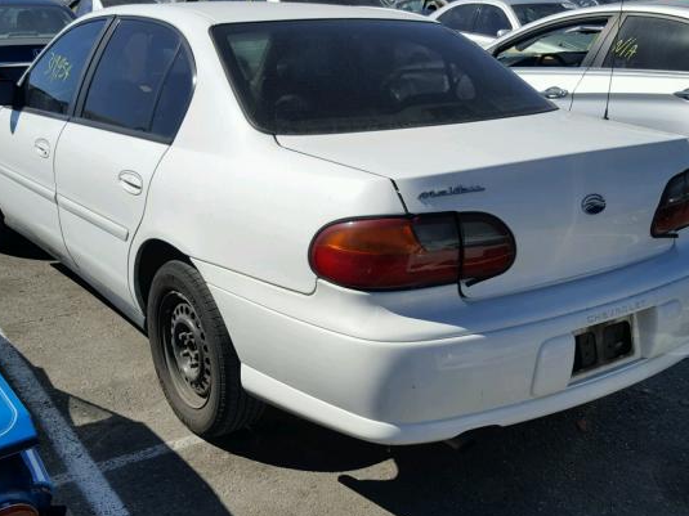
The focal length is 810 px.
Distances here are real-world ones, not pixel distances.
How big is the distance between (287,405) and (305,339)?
0.28 meters

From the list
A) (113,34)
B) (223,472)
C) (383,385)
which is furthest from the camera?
(113,34)

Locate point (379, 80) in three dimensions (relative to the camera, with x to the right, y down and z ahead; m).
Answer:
(0.13, -0.69, 3.11)

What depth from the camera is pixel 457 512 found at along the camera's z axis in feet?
9.10

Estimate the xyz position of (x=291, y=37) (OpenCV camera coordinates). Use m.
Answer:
(-0.21, -0.88, 3.21)

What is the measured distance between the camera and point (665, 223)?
282cm

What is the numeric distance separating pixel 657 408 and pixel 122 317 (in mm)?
2732

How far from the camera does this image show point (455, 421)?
7.79 feet

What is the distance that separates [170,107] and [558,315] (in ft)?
5.56

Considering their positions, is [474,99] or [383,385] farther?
[474,99]

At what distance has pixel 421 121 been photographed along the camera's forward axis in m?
2.95

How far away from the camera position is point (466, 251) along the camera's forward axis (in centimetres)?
235

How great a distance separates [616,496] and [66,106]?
3027 millimetres

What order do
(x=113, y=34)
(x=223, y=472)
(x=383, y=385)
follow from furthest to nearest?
(x=113, y=34)
(x=223, y=472)
(x=383, y=385)

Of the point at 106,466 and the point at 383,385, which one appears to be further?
the point at 106,466

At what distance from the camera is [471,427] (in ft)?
7.86

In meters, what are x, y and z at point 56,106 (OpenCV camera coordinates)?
(-1.46, -0.77, 4.08)

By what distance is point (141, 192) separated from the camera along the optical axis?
311cm

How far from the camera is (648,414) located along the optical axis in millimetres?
3422

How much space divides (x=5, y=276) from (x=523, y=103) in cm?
343

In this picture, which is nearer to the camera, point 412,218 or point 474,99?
point 412,218

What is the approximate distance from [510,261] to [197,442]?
4.90 ft

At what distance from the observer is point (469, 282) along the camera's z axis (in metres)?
2.38
